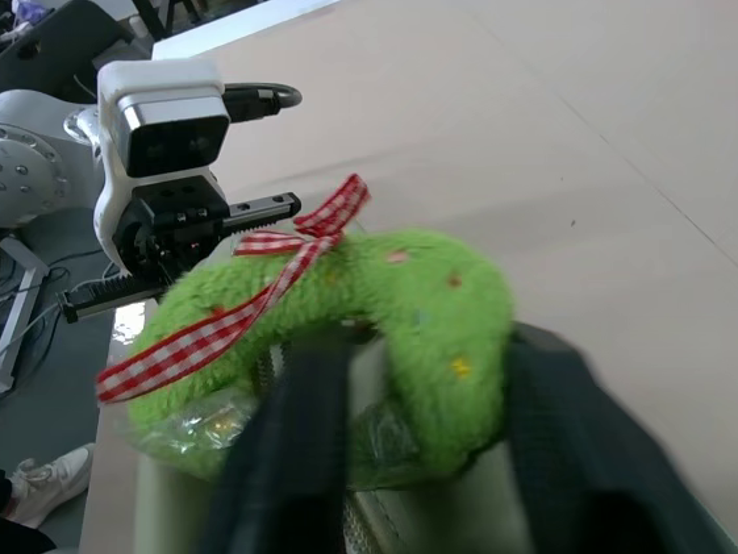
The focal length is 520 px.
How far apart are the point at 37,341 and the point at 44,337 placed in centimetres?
1.8

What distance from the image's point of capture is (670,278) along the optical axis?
277 mm

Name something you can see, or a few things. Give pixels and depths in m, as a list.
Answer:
- red-and-white checked ribbon (240, 311): 0.098 m

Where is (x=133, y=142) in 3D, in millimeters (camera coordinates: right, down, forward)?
(-88, -50, 193)

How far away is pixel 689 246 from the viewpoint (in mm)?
287

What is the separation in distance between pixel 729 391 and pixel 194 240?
0.249 m

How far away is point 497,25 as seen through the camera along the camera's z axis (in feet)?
1.697

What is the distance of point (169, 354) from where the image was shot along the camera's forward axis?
0.099 meters

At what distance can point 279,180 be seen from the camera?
1.444ft

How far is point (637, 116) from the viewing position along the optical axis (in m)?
0.372

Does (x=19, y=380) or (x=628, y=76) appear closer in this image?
(x=628, y=76)

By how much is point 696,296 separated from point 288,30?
0.564 meters

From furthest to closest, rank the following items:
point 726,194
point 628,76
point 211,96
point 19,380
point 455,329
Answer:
1. point 19,380
2. point 628,76
3. point 726,194
4. point 211,96
5. point 455,329

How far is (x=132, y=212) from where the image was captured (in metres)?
0.223

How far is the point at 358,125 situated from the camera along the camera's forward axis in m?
0.464

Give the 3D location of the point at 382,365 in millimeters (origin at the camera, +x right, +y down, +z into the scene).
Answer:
(2, 15, 91)

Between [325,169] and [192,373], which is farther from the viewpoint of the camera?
[325,169]

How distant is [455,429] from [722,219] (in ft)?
0.946
